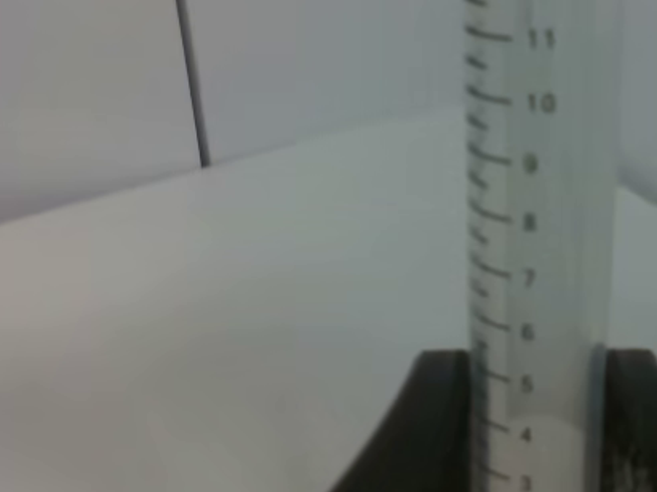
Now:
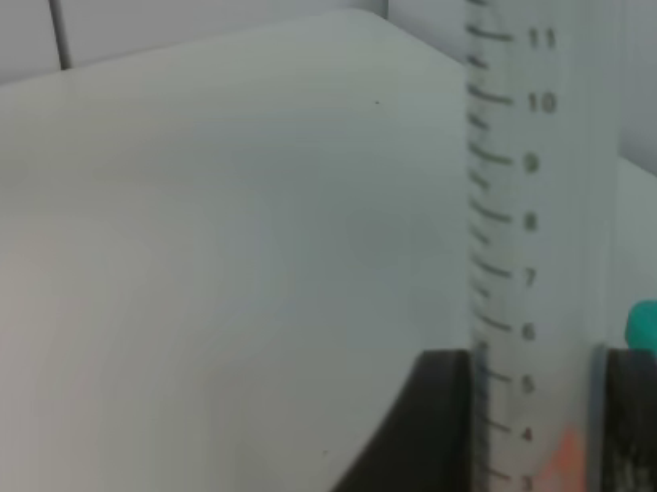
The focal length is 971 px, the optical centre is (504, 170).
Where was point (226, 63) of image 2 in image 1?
[353, 157]
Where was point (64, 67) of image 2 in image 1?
[204, 165]
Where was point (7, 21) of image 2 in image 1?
[153, 124]
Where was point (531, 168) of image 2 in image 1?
moved
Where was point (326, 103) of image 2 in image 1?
[449, 199]
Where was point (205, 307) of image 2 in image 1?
[337, 421]
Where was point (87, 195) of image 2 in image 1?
[225, 299]
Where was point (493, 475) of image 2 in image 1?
moved
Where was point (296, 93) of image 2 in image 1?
[420, 189]
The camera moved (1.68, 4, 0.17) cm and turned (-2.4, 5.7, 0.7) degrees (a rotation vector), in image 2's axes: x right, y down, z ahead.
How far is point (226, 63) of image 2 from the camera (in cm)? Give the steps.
Same point in image 1: (353, 157)
Lens distortion: small
Corrected for the turn = (353, 157) rotated by (2.4, -5.7, -0.7) degrees = (251, 118)
Disparity in y = 118 - 63 = 55 px
Pixels from centre = 118 - 170 = -52 px
Depth = (focal length * move down - pixels from centre * move ahead) / disparity = (971 * 4 - (-52) * 0.17) / 55 = (3884 - (-8.84)) / 55 = 3892.84 / 55 = 70.8 cm
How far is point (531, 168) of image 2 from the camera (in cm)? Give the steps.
Same point in image 1: it moved, so can't triangulate
Depth by eye: about 9.1 cm
